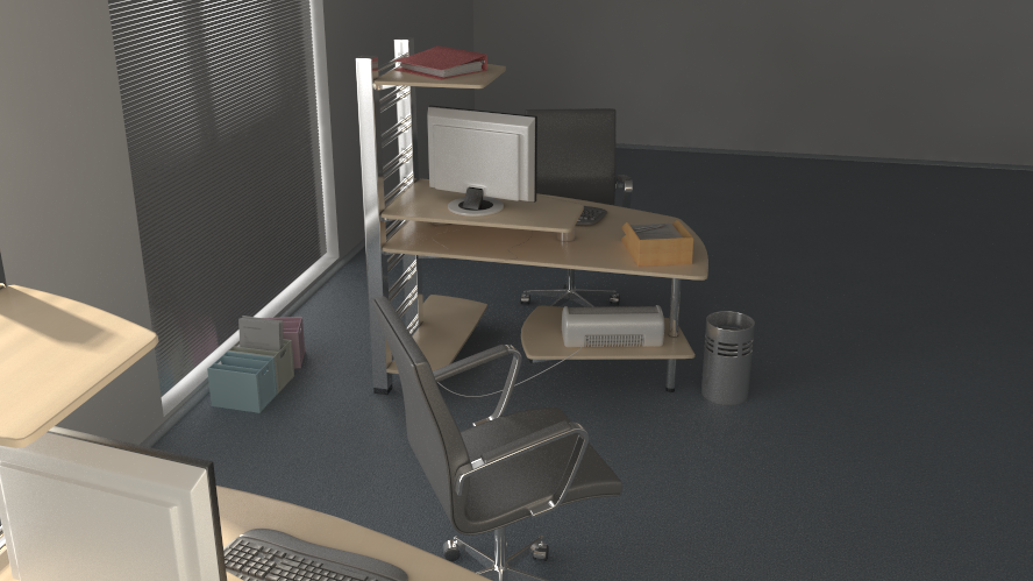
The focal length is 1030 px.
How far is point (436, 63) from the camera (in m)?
4.409
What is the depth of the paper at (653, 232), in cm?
438.3
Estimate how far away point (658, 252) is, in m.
4.366
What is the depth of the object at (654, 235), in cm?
437.7
